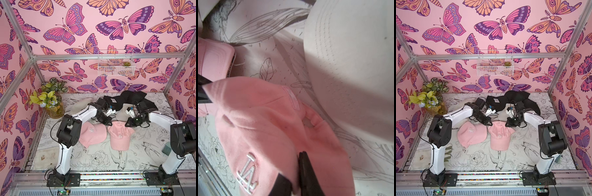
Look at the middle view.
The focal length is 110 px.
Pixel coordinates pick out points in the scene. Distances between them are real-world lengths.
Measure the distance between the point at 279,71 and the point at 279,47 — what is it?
3.3 cm

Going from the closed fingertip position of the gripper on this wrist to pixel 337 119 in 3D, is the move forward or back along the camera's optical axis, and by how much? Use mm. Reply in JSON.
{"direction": "forward", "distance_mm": 36}

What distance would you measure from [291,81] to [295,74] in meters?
0.013

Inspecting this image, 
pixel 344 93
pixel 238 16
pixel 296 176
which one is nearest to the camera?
pixel 296 176

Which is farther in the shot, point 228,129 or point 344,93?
point 228,129

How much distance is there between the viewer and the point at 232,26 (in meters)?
0.212

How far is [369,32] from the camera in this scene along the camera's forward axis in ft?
0.301

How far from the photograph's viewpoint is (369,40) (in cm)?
9.3

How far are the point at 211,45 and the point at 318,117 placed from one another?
0.250m

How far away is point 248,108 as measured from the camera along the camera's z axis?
0.095 metres

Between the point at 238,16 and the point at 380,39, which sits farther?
the point at 238,16

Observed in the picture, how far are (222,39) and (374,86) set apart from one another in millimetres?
287

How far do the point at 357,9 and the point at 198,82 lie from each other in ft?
0.547

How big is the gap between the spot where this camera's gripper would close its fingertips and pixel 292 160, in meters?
0.018

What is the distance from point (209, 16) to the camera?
0.250 m

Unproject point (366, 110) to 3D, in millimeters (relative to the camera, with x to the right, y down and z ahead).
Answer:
(72, 12, 113)

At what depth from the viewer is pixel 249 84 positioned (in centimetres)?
11.4

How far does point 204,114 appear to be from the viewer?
293 mm

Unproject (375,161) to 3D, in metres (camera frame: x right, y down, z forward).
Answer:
(0.087, 0.065, 0.121)

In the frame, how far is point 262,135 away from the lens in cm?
8.3

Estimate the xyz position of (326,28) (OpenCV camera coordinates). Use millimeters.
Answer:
(33, -69, 116)

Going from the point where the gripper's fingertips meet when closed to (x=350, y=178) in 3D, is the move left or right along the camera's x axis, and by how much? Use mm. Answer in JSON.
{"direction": "right", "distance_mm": 53}

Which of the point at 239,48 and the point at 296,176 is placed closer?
the point at 296,176

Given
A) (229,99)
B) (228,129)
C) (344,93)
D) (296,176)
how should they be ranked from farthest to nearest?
(228,129) → (344,93) → (229,99) → (296,176)

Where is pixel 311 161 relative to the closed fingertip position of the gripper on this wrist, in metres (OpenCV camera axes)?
(0.013, 0.004, 0.005)

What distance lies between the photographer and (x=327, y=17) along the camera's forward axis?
114 millimetres

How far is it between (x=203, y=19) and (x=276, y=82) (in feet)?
0.697
